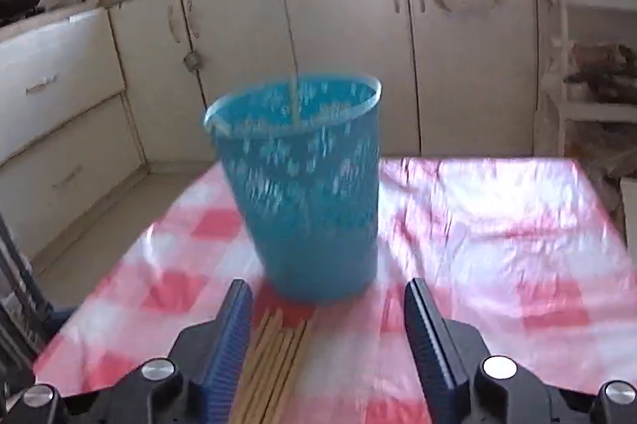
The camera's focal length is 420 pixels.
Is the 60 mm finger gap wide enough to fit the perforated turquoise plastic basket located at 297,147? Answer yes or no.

no

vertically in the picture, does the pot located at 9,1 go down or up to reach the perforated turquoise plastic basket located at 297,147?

down

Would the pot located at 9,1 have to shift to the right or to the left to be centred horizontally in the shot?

right

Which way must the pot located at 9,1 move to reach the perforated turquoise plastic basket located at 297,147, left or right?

right

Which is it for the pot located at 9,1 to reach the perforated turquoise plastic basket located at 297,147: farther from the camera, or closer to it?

closer

